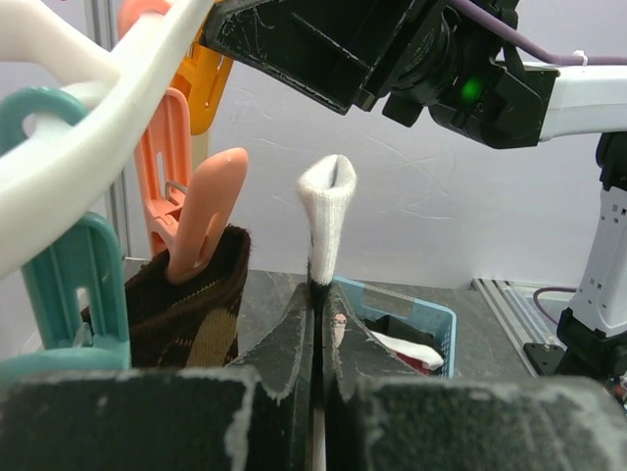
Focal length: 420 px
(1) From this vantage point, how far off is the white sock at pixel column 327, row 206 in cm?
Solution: 11.8
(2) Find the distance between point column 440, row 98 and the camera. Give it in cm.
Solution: 29.6
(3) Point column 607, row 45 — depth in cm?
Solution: 69.6
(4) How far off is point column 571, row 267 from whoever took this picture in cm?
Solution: 89.3
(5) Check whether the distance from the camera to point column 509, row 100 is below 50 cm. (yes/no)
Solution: Yes
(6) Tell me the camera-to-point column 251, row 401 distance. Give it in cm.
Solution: 3.5
